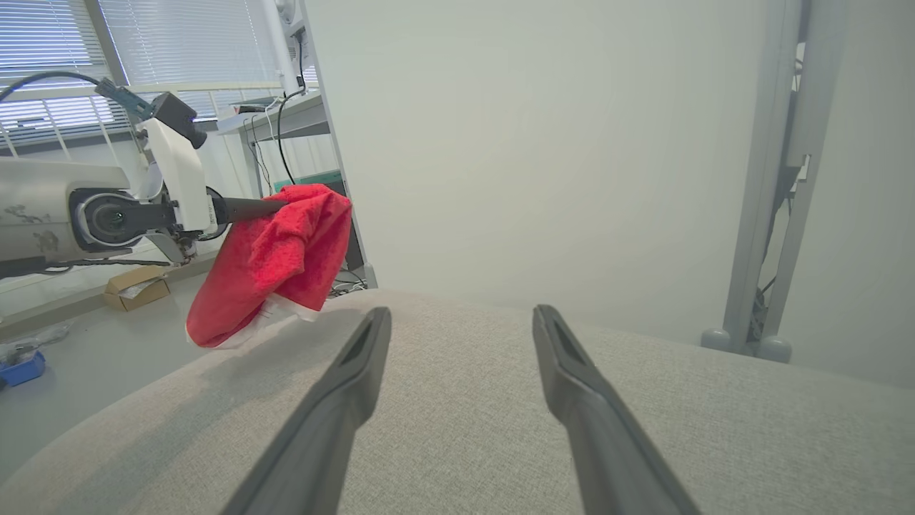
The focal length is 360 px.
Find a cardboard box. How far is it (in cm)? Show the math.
Location: (122, 305)
Edges: (104, 300), (163, 278)
Size in the image = √((163 - 104)² + (300 - 278)²) = 63 px
Real size ≈ 32.1 cm
Distance = focal length · real size / size in the image = 360 · 32.1 / 63 = 183.4 cm
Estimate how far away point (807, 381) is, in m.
0.268
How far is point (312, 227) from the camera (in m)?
0.360
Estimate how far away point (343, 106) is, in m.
0.967
